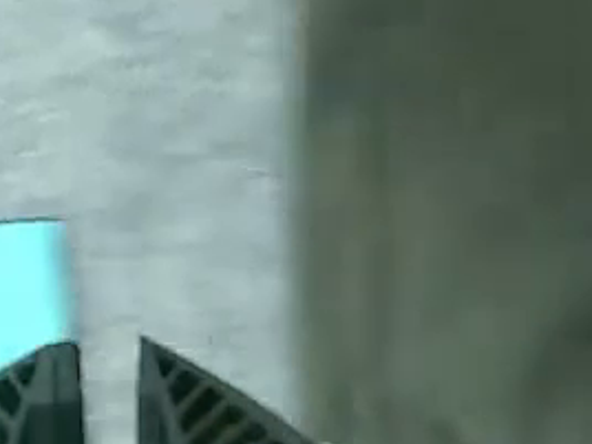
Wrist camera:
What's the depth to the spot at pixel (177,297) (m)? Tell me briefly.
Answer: Around 0.290 meters.
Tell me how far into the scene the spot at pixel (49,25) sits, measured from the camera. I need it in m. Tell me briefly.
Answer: It's about 0.291 meters away.
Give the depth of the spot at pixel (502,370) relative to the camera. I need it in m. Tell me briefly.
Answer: About 0.295 meters from the camera.
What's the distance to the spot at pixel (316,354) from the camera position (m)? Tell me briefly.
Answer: I'd estimate 0.292 meters.
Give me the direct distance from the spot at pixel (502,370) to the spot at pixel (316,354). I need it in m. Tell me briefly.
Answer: Straight line: 0.051 meters.
